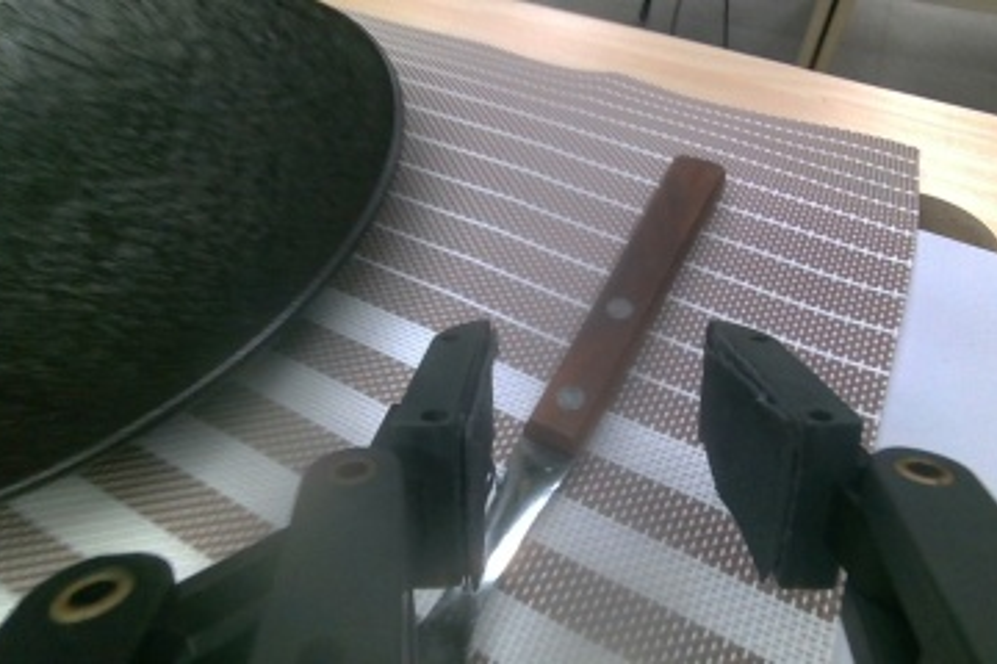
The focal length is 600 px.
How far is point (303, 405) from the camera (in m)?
0.140
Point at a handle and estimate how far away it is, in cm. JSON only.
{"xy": [599, 355], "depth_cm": 13.6}
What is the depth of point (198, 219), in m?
0.165
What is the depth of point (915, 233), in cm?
16.7
